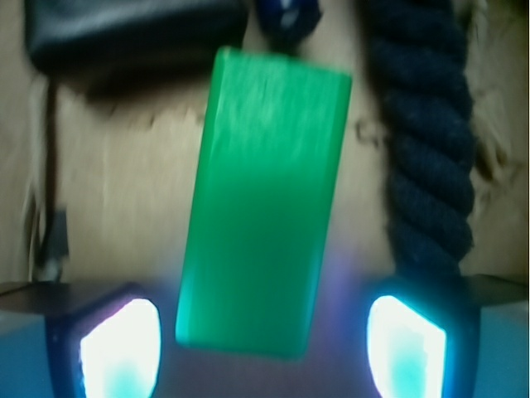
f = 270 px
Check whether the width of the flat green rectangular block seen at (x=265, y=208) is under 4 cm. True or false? True.
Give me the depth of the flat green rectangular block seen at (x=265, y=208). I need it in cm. Somewhere near 5.4 cm.
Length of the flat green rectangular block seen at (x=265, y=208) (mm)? It comes to about 60 mm.
